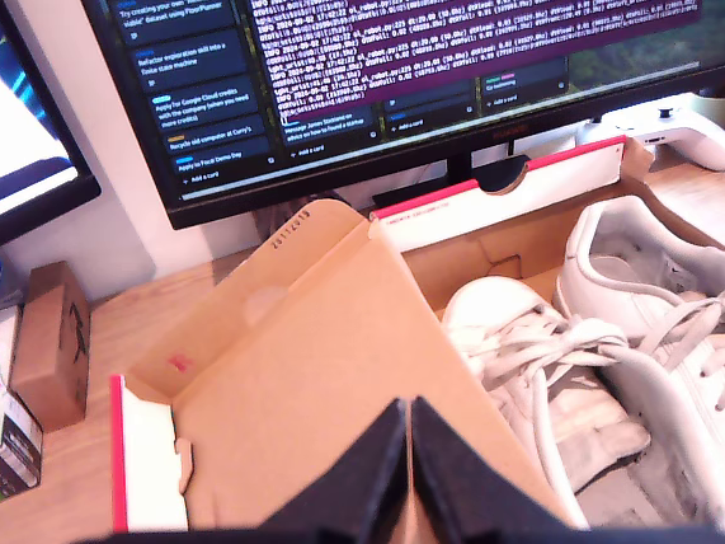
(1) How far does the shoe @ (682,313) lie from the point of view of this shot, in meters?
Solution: 0.315 meters
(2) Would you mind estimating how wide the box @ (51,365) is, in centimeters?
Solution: 5.8 centimeters
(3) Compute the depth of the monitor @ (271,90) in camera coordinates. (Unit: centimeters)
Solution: 40.4 centimeters
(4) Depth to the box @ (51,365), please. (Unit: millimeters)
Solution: 419 millimeters
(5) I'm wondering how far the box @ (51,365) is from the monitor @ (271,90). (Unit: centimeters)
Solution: 25.4 centimeters
